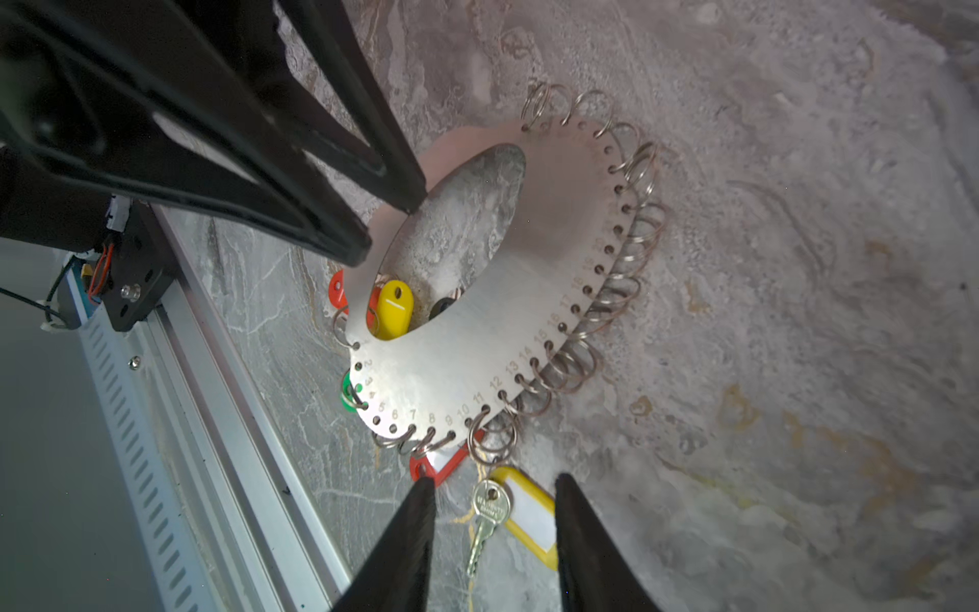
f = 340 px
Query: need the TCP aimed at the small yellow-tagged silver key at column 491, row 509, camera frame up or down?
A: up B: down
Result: B
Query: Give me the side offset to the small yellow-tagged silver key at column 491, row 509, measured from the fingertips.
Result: 0.1 cm to the right
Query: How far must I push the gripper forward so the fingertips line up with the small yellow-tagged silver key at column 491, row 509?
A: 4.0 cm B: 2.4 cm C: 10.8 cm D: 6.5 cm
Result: A
